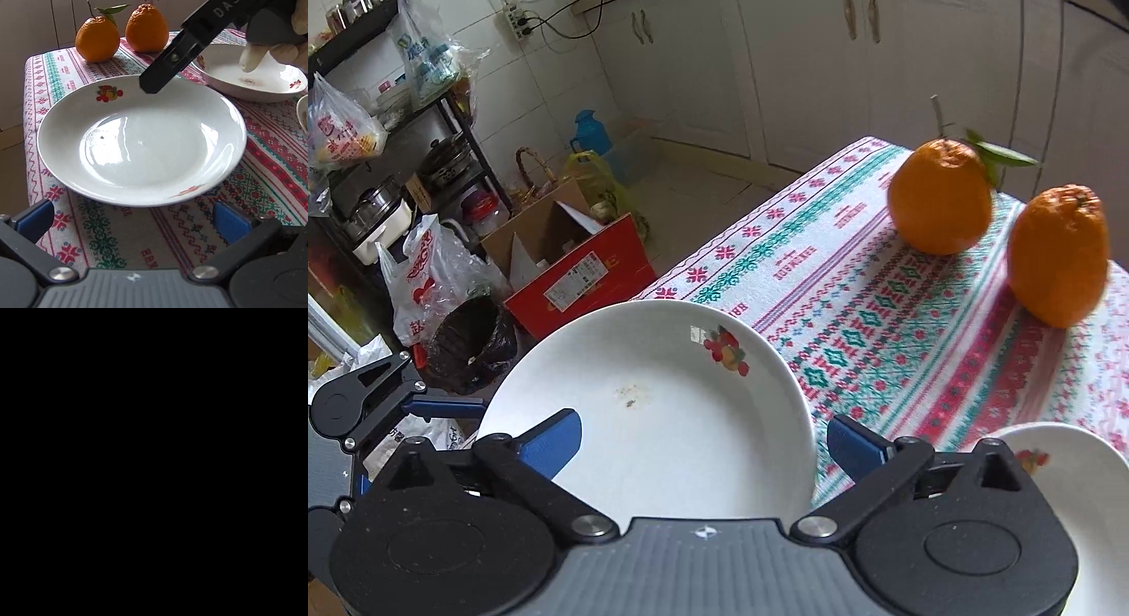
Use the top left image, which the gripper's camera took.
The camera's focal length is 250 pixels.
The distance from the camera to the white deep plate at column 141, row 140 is 23.2 centimetres.
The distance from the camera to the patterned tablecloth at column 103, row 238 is 16.0 centimetres.
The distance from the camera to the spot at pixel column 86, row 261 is 14.4 centimetres.
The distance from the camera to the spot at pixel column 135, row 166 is 20.4 centimetres.
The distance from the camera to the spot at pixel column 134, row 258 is 14.9 centimetres.
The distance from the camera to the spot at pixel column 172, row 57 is 15.7 centimetres.
